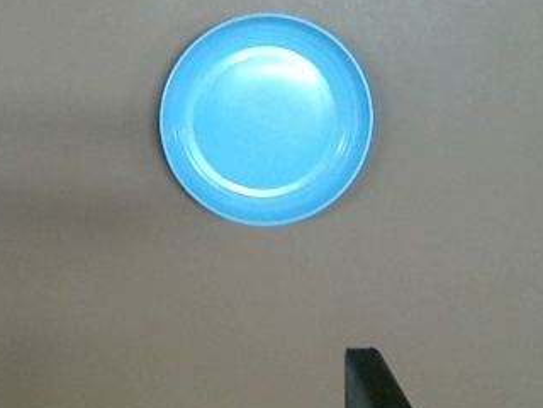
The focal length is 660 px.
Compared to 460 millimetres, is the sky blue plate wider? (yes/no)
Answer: no
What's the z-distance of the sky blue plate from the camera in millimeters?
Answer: 632 millimetres
